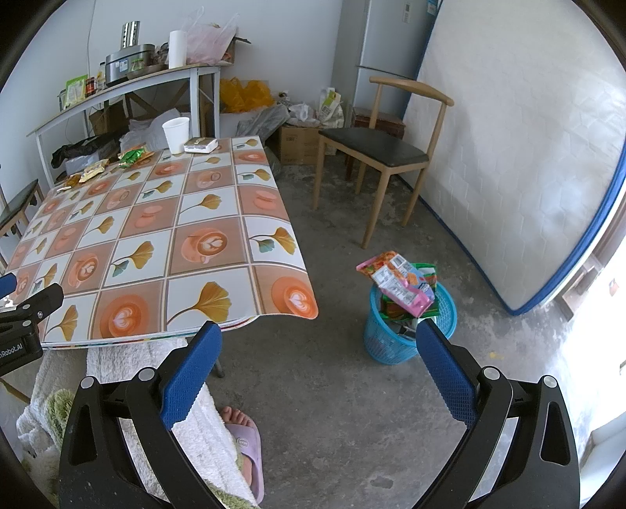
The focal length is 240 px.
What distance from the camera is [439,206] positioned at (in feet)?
4.196

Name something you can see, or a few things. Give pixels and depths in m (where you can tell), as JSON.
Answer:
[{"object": "blue trash basket", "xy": [407, 325], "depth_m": 0.559}, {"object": "white mattress", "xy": [527, 156]}, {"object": "wooden chair", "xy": [375, 156], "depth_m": 0.805}]

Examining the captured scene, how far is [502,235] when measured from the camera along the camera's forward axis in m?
0.878

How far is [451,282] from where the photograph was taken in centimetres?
97.0

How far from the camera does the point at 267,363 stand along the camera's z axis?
0.675 m

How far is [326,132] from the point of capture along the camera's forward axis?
955mm

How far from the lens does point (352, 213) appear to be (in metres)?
1.231

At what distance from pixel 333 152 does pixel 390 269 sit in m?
1.376

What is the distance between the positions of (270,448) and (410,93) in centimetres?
212.7

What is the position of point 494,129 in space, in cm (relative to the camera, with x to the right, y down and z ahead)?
(81.3, -61.6, 79.8)

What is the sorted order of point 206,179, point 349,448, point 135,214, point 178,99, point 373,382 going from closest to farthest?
1. point 135,214
2. point 206,179
3. point 349,448
4. point 373,382
5. point 178,99

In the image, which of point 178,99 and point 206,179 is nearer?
point 206,179

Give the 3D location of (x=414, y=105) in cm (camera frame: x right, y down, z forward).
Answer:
(63.4, -105.3, 132.2)

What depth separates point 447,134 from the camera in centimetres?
109.9

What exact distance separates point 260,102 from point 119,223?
5.295 ft

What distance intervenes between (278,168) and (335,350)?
3.751 feet

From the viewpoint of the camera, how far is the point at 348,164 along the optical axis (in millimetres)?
1425

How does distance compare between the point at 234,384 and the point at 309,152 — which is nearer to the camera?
the point at 234,384
